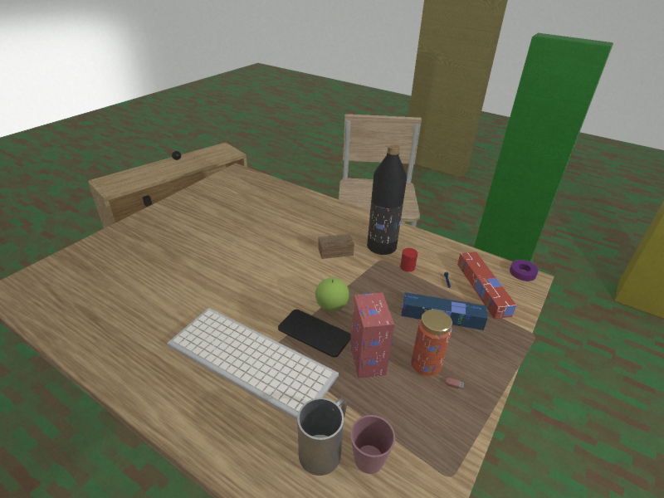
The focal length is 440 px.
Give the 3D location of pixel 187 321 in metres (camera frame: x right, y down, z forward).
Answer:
(-0.339, 0.170, 1.022)

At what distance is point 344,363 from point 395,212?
0.444 metres

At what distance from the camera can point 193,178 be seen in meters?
2.014

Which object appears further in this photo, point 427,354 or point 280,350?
point 280,350

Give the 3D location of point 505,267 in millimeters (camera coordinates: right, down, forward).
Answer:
(487, 52, 1223)

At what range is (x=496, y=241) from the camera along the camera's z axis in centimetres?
234.7

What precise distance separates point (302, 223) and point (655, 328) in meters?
2.126

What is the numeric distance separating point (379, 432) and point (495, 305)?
0.456m

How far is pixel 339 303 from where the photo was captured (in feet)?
3.360

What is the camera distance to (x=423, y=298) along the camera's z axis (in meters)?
1.050

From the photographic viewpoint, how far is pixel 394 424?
82.5 centimetres

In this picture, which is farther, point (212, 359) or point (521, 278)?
point (521, 278)

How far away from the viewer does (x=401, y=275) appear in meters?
1.182

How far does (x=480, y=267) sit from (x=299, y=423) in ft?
2.221

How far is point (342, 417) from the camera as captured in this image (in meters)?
0.709

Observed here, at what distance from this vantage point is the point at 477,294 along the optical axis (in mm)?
1127

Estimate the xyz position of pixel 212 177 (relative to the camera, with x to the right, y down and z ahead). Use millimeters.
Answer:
(-441, -264, 1605)

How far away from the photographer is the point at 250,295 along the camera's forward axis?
110.2 centimetres

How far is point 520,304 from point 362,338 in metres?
0.500

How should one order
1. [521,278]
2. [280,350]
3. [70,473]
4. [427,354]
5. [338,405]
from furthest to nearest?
[70,473] → [521,278] → [280,350] → [427,354] → [338,405]

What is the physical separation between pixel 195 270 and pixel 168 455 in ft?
1.678

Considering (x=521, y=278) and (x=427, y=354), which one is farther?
(x=521, y=278)

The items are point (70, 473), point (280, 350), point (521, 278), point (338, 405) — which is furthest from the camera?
point (70, 473)
